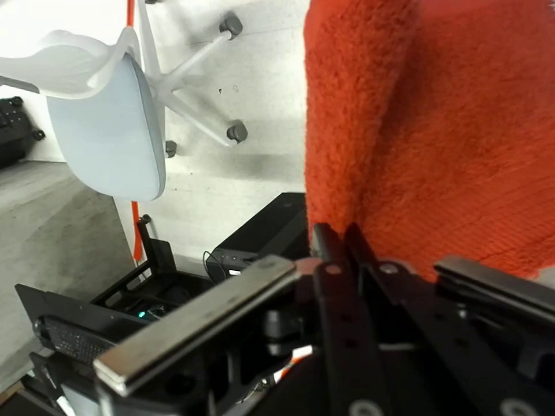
- farther object (the point at (190, 86) | the point at (50, 167)): point at (50, 167)
- lens-to-point at (156, 229) distance (meters): 2.10
- the point at (50, 167) to the point at (113, 170) straight line (meters): 1.07
- measured depth of the point at (113, 170) (meters): 1.34
- range offset the point at (63, 370) behind the point at (270, 289) (meters): 1.48
